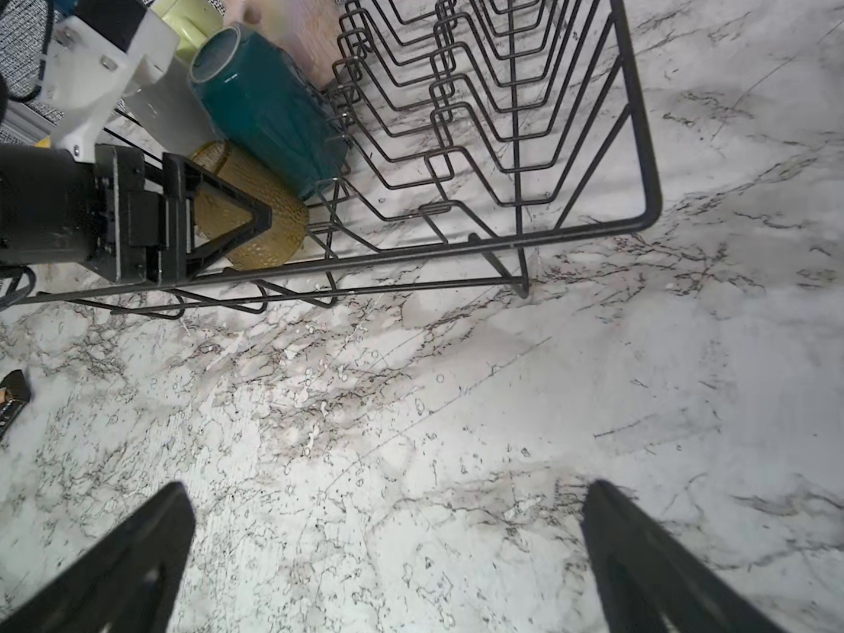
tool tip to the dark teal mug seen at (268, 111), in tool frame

Left: 8cm, up: 7cm, forward: 23cm.

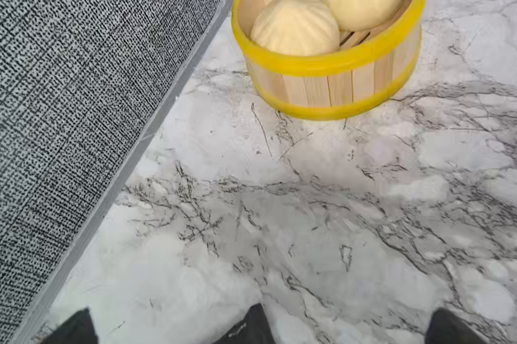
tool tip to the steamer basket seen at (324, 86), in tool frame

Right: 5cm, up: 1cm, forward: 18cm.

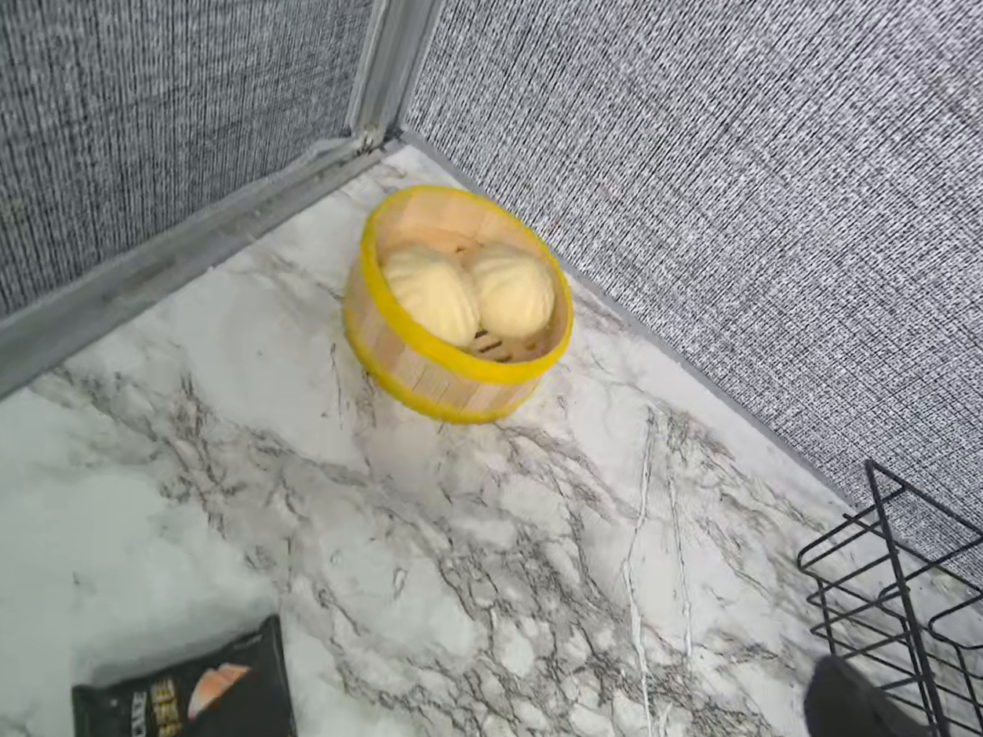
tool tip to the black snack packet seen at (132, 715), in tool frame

Left: 16cm, down: 11cm, forward: 7cm.

